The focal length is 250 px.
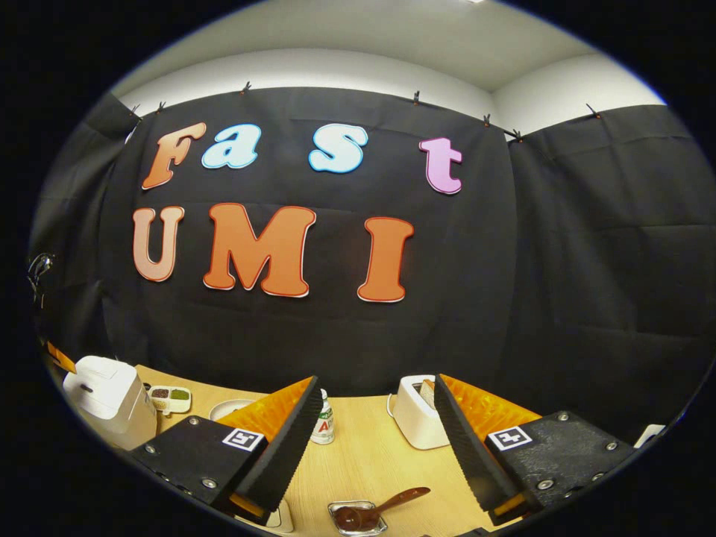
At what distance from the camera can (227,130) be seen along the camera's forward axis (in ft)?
2.20

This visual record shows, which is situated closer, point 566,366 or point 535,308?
point 566,366

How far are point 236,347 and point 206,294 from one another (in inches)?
9.01

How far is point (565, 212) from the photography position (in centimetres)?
57.1

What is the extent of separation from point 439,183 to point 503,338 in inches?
29.50

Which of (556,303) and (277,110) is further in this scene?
(277,110)

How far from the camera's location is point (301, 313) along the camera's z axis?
73.7cm

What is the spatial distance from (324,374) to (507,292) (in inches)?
30.91

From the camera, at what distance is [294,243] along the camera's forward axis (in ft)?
2.37

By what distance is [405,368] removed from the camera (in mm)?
785

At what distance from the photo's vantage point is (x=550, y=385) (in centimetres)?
51.4

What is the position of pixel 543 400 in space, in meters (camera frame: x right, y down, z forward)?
(0.638, 0.532, 0.516)

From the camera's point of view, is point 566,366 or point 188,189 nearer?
point 566,366

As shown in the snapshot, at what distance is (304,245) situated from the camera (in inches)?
28.83

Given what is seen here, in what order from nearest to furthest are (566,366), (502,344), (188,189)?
(566,366) → (188,189) → (502,344)

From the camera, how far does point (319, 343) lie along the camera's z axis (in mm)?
747

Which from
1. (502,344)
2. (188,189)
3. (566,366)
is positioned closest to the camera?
(566,366)

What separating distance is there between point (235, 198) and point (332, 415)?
0.77 metres

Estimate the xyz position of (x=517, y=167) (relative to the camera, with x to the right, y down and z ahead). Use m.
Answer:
(0.693, -0.516, 0.786)

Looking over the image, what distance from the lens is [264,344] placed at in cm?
72.2

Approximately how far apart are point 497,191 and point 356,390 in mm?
1052

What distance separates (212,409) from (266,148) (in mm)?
950

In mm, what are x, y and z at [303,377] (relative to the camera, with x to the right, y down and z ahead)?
(-197, 432, 741)
